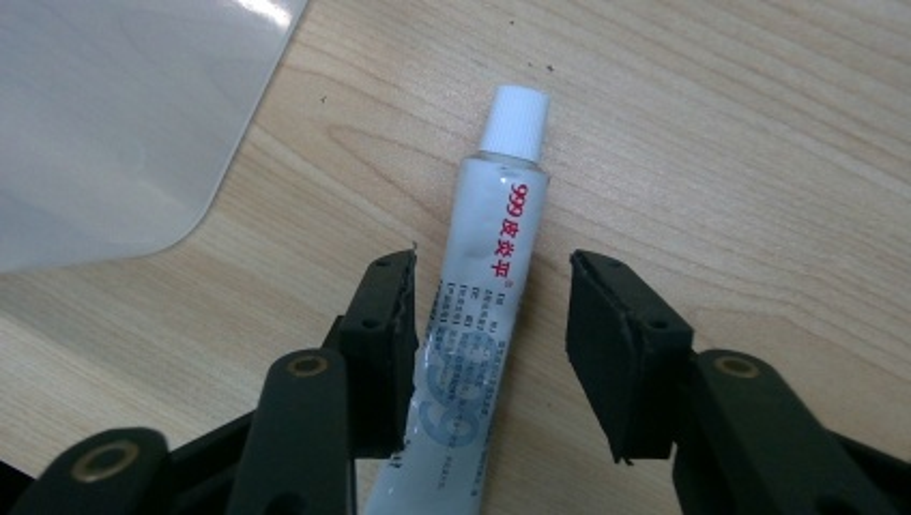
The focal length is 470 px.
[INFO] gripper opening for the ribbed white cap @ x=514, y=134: 1.3 cm
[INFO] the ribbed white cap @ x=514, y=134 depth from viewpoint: 11.2 cm
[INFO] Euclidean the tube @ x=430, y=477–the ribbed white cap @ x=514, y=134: 8.9 cm
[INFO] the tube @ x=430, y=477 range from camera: 11.9 cm
